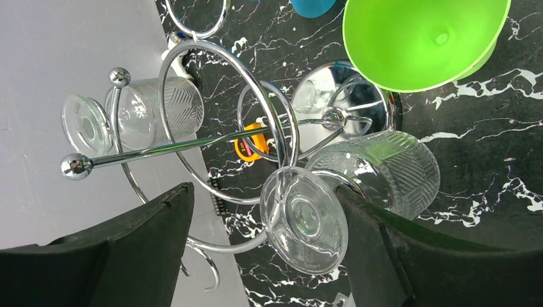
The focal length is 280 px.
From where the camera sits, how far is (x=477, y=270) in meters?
0.05

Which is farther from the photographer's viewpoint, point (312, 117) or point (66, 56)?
point (66, 56)

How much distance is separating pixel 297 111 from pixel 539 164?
256 millimetres

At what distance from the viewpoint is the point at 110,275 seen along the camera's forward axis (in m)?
0.07

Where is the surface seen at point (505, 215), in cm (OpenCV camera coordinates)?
(24.3, 6.0, 27.7)

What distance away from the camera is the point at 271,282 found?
0.52 metres

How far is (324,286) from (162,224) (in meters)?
0.41

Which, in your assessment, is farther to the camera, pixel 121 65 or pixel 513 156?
pixel 121 65

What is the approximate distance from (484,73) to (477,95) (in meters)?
0.02

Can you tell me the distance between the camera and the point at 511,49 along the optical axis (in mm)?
249

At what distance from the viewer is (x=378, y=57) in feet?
0.64

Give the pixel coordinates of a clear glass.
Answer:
[378, 169]

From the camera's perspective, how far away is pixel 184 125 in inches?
11.95

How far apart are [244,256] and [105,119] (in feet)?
1.36

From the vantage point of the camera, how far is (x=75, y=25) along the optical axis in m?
0.46

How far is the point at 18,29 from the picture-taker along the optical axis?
405 mm

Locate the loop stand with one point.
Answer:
[191, 143]

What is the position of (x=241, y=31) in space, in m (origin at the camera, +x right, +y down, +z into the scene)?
(-0.039, -0.200, 0.441)
